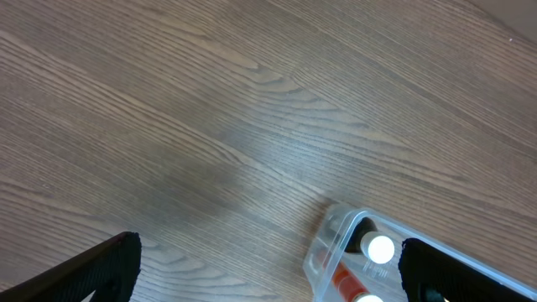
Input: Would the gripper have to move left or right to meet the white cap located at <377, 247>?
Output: right
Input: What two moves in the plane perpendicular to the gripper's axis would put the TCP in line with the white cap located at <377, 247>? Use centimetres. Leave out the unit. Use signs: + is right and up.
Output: 11.4, -14.4
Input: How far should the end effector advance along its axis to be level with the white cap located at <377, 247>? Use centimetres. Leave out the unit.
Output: 14.2
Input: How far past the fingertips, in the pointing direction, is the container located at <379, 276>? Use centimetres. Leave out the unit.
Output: 21.5
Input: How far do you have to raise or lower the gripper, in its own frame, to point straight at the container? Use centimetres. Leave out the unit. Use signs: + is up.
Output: -27.8
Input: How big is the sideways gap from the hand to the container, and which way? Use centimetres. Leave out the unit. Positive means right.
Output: 16.7
